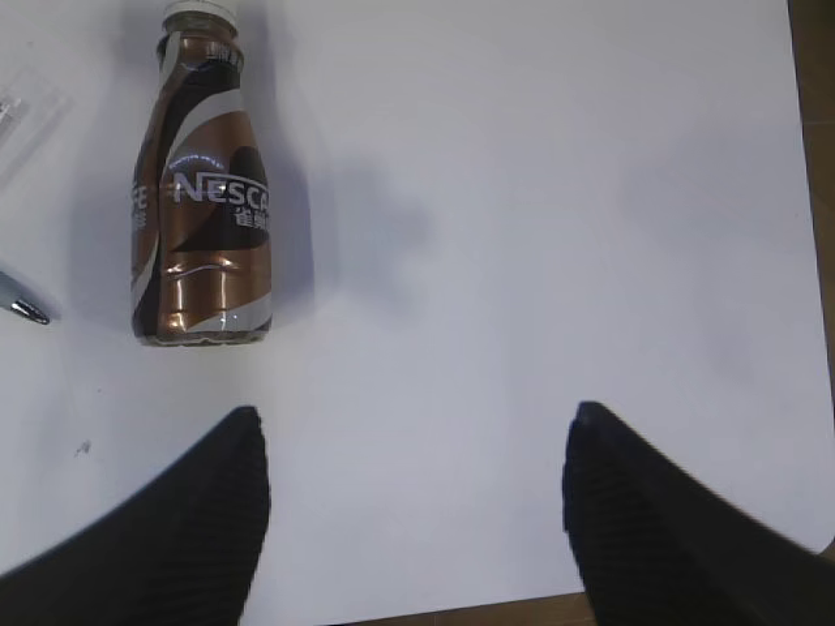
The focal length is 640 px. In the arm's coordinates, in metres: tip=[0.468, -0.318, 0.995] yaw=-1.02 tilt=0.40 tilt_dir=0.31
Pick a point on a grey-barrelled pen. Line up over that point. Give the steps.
Grey-barrelled pen: at (13, 300)
Going straight down, the gripper lands at: (366, 322)
Gap right in the picture ~ -0.163 m
Gap up in the picture ~ 0.013 m
Picture right, in the arm's axes = (cos(yaw), sin(yaw)) = (cos(-1.02), sin(-1.02)) = (0.523, -0.852)
Picture up, in the arm's axes = (-sin(yaw), cos(yaw)) = (0.852, 0.523)
Move = gap right * picture right + gap up * picture up = -0.163 * (0.523, -0.852) + 0.013 * (0.852, 0.523) = (-0.074, 0.146) m
Target = tip + move = (0.468, -0.318) + (-0.074, 0.146) = (0.394, -0.172) m
Length of the move = sqrt((-0.074)**2 + 0.146**2) = 0.164 m
Already lined up (within 0.02 m)? 0.164 >= 0.02, so no
